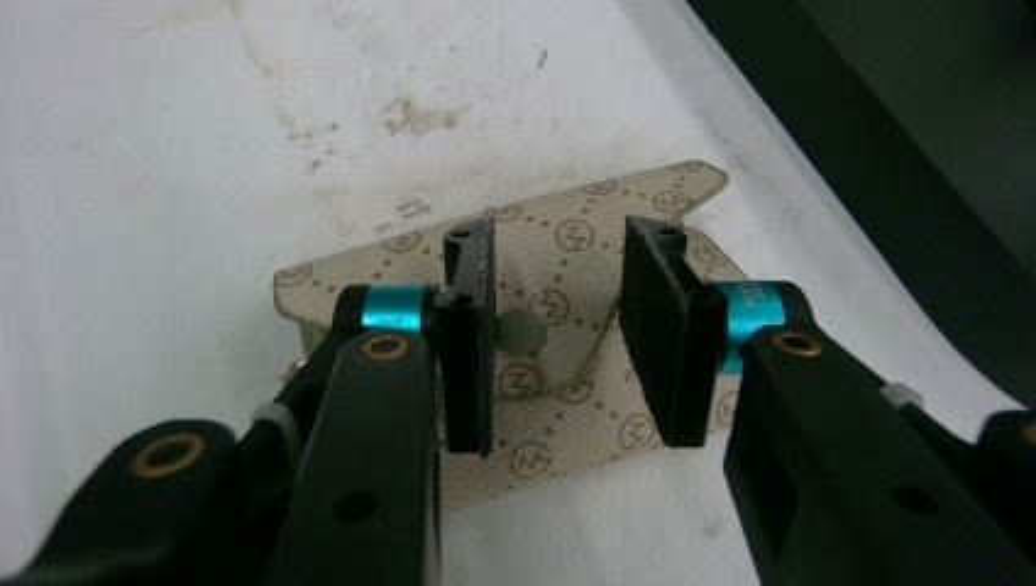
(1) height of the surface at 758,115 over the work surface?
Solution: approx. 0.0 in
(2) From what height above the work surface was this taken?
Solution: approx. 5.2 in
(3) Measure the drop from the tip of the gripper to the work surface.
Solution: approx. 1.0 in
